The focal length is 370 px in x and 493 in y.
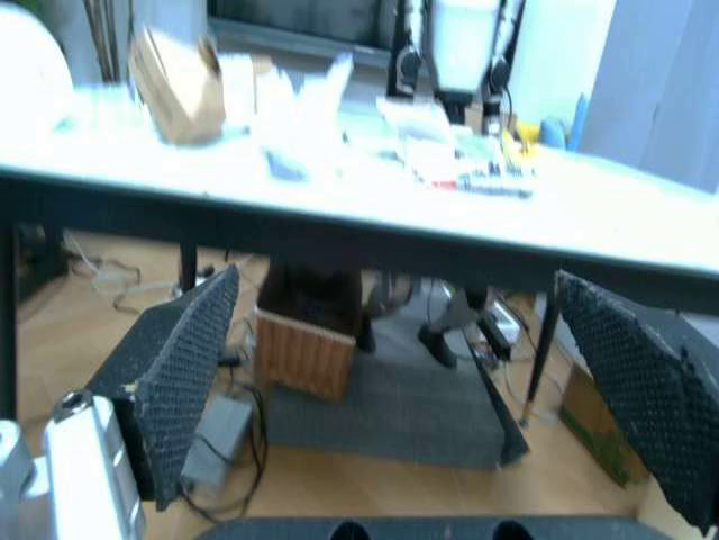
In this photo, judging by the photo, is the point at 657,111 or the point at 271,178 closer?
the point at 271,178

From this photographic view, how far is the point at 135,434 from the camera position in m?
0.068

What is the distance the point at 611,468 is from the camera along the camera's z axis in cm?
126.6

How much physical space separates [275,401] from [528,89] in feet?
8.002

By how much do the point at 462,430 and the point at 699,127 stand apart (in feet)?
3.893

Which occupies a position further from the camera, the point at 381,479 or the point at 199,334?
the point at 381,479

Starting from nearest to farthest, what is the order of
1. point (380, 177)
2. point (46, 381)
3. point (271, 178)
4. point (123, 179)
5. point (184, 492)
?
1. point (123, 179)
2. point (271, 178)
3. point (380, 177)
4. point (184, 492)
5. point (46, 381)

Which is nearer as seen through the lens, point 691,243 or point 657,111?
point 691,243

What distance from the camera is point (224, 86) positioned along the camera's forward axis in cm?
45.1

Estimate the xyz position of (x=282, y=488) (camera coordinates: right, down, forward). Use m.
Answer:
(-0.213, 0.469, 1.050)

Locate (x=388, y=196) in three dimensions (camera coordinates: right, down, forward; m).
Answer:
(0.033, -0.058, 0.371)

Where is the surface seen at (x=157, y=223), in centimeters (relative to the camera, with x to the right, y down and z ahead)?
(-17.5, -3.2, 31.9)

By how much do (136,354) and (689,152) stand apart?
71.66 inches

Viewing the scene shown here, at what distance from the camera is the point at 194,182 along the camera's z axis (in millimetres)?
317

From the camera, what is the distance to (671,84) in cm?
140.5

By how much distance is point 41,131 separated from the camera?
0.375 m

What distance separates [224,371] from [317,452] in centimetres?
45.8

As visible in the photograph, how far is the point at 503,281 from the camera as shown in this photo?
0.351 metres

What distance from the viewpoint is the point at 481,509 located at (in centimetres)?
108.5

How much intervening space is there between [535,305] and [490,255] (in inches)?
82.96

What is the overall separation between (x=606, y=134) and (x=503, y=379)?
100.7cm

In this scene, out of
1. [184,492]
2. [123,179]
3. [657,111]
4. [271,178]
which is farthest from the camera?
[657,111]

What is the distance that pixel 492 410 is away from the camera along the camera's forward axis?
125.5 cm
